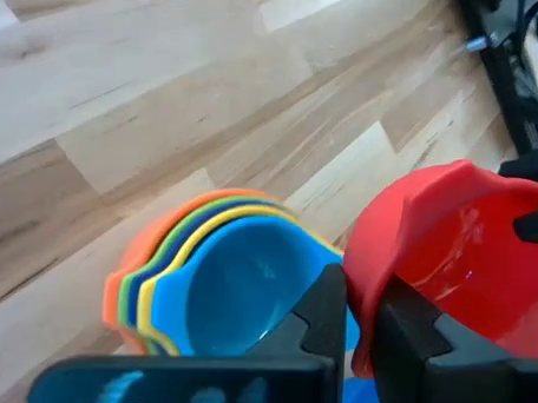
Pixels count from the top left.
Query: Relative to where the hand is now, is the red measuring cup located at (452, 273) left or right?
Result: Right.
